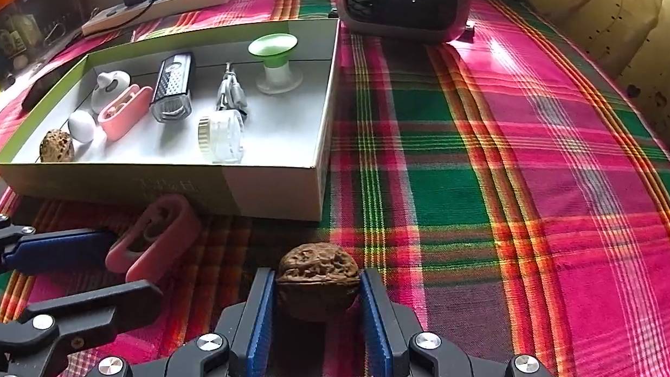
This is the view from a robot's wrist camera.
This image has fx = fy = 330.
Query: Sweeping the brown walnut farther from the pink clip: fingers go on which side of the brown walnut, right or left, in the camera view?
Result: Left
Query: To push the brown walnut toward the pink clip, should I put my hand on the left or right side of the brown walnut, as seen from the camera?
Result: Right
Query: Hit the box at 165,185 from its right side, as seen in the image: would it move toward the picture's middle?
Result: No
